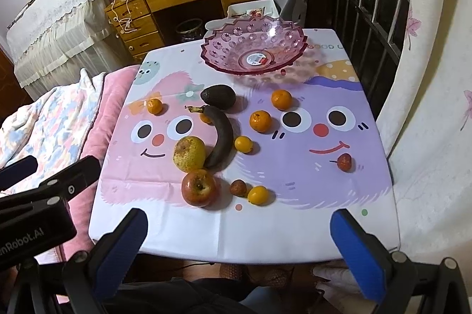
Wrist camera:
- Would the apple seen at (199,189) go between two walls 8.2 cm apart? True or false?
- True.
